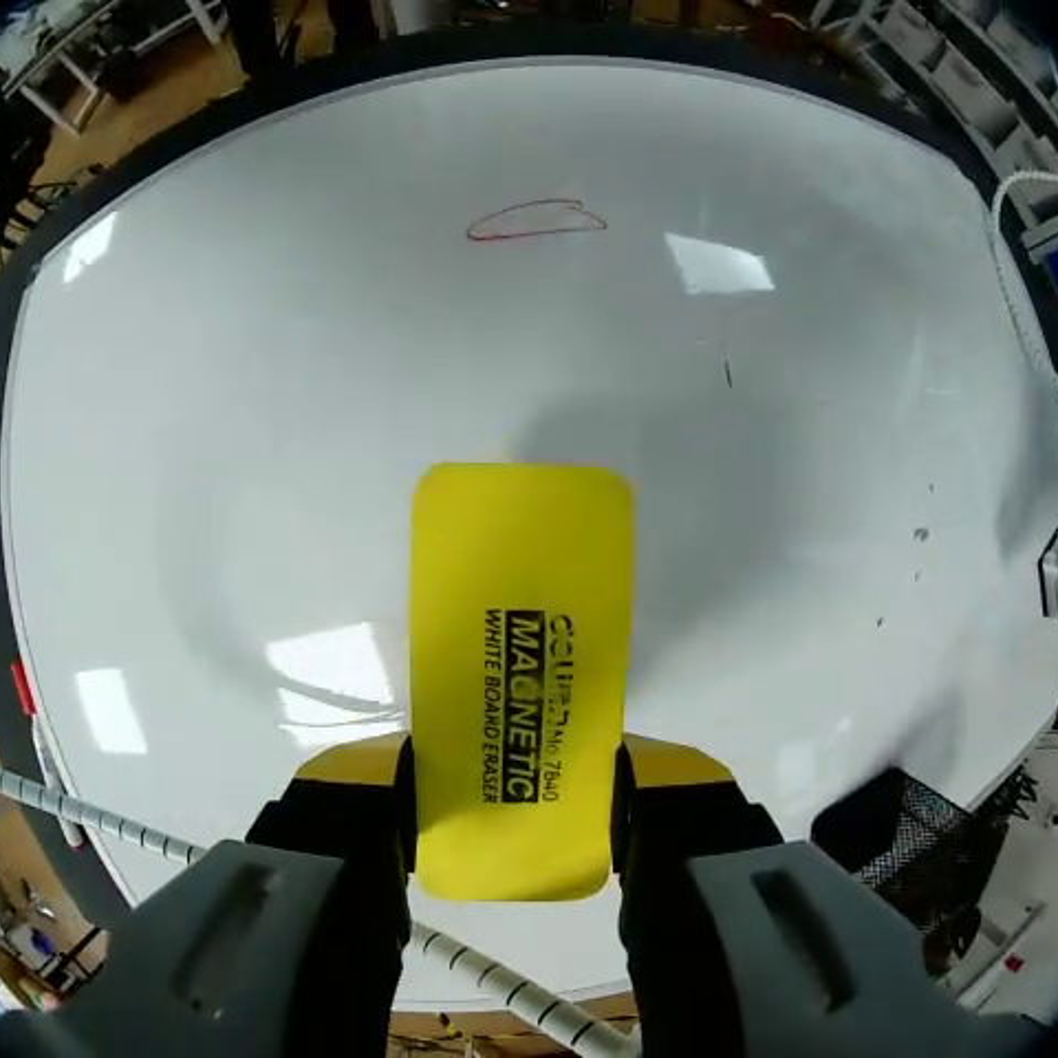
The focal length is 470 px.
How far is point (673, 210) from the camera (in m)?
0.175
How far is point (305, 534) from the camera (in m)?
0.176
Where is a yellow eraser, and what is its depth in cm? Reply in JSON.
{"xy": [525, 549], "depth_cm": 9.2}
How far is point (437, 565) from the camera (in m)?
0.091
